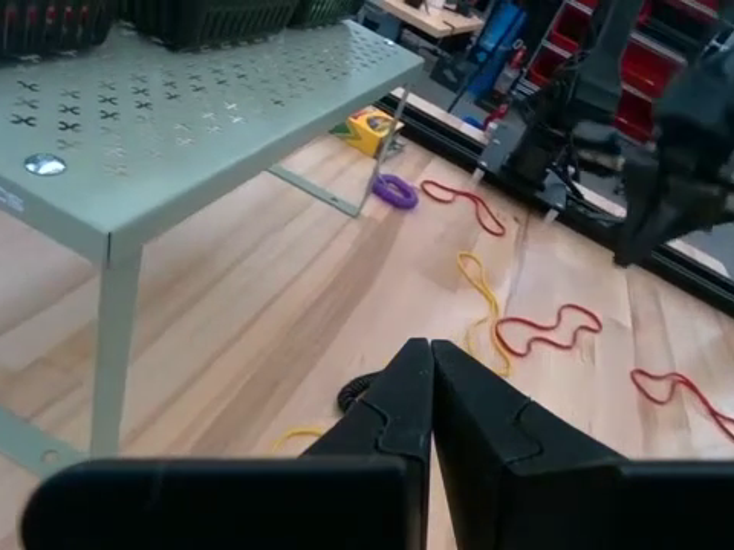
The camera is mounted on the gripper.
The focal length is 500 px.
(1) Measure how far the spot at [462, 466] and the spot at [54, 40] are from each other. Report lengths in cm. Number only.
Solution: 18.9
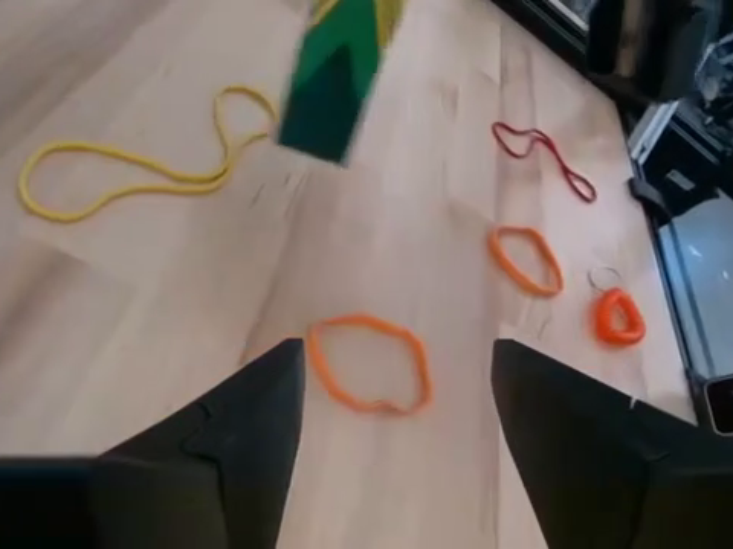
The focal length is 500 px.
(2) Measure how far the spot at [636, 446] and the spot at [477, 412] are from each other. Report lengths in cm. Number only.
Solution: 19.6
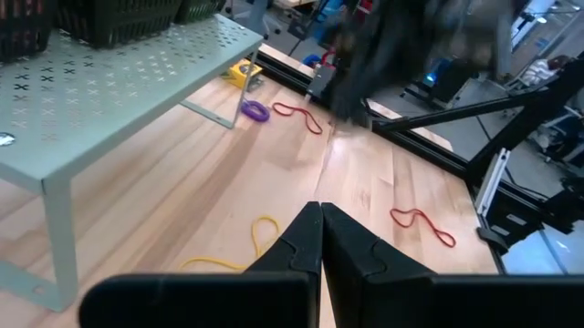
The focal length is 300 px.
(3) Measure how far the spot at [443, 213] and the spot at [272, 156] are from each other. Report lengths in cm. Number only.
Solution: 33.4
